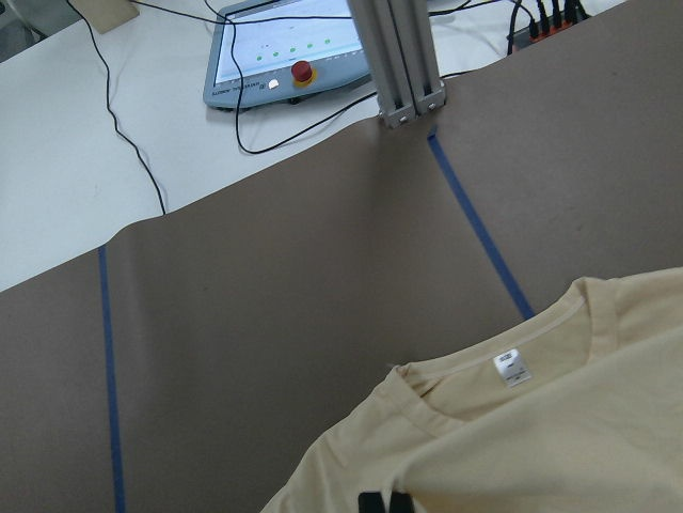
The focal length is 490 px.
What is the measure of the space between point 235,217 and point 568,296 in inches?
13.48

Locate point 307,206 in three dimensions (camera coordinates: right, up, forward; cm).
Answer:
(-3.7, 5.1, 52.1)

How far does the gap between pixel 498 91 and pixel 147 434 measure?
48.5cm

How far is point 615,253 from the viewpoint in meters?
0.407

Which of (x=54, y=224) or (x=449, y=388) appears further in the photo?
(x=54, y=224)

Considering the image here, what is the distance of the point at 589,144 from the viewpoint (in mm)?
455

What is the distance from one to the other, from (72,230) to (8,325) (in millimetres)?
218

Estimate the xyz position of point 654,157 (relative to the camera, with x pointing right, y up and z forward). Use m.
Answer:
(0.274, 0.085, 0.432)

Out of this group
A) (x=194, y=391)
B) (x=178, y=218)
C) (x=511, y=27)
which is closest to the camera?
(x=194, y=391)

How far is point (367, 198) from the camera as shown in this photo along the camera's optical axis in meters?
0.503

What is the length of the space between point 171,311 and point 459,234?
11.94 inches

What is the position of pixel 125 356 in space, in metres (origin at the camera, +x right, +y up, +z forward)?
(-0.225, -0.105, 0.510)

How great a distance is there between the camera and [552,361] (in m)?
0.386

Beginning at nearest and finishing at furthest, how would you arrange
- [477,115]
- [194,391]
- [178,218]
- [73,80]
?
[194,391] → [477,115] → [178,218] → [73,80]

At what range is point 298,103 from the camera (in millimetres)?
734

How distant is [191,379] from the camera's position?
475mm

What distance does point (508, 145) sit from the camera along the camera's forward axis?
47.9 centimetres

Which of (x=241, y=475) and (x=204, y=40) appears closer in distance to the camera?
(x=241, y=475)

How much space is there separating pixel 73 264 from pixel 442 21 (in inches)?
23.57

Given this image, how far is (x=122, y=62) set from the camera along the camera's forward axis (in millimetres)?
915

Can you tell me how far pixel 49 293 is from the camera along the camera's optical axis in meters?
0.579

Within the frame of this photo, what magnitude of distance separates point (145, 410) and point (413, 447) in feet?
0.854

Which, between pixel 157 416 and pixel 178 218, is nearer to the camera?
pixel 157 416
